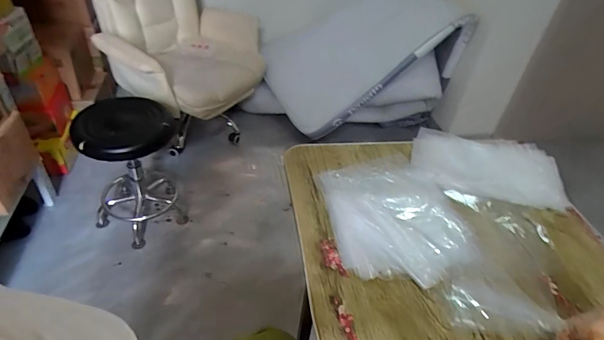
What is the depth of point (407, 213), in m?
0.658
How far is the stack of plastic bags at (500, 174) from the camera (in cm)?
77.9
